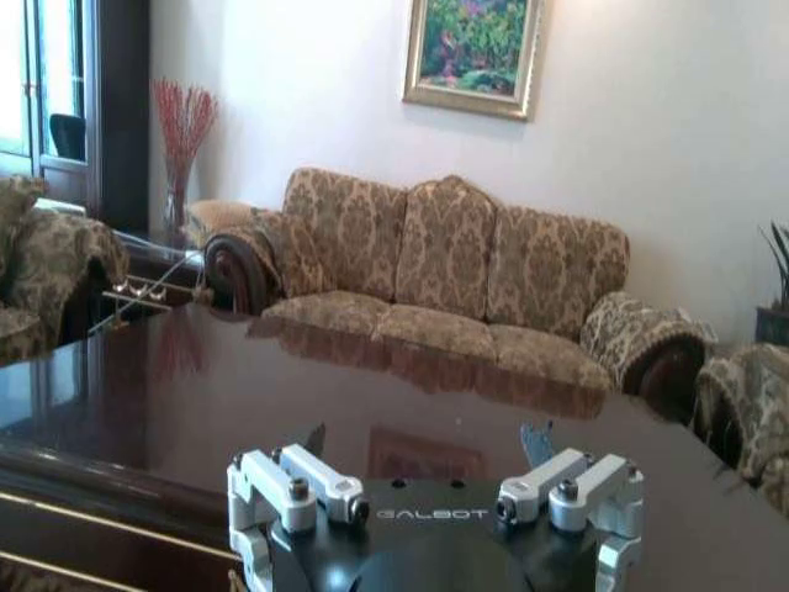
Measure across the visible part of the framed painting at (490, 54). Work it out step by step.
Physical span ≈ 78.4 cm
Edges: (410, 45), (535, 60)
Span in the image = √((535 - 410)² + (60 - 45)²) = 126 px
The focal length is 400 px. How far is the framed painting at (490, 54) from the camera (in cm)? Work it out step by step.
Distance from the camera = focal length × physical span / span in the image = 400 × 78.4 / 126 = 248.9 cm
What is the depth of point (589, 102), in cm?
247.9
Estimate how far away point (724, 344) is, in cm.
246.9
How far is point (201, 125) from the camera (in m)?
2.743
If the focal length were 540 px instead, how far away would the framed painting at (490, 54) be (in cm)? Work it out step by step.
Distance from the camera = focal length × physical span / span in the image = 540 × 78.4 / 126 = 336.0 cm
